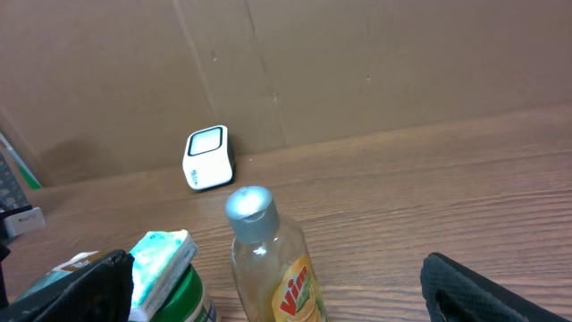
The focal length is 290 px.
Query: For the fingers to point straight at the bottle at (x=273, y=272), how much horizontal and vertical travel is needed in cm? No need to be exact. Number only. Count right and up as positive.
Result: [-1, -7]
Query: With 4.4 cm more along my pointing direction, would I still be short of the bottle at (x=273, y=272)? (yes/no)
Result: yes
